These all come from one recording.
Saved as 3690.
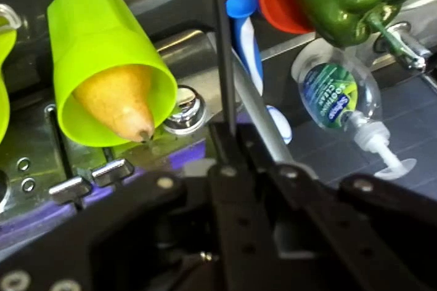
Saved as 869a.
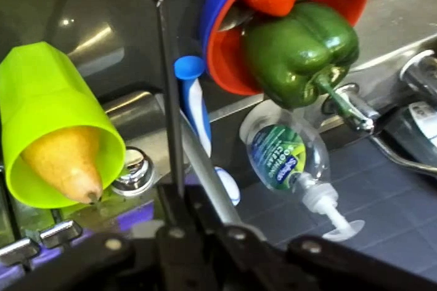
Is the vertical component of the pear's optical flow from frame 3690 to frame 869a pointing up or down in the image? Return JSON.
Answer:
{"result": "down"}
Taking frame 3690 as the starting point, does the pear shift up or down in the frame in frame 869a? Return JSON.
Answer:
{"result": "down"}
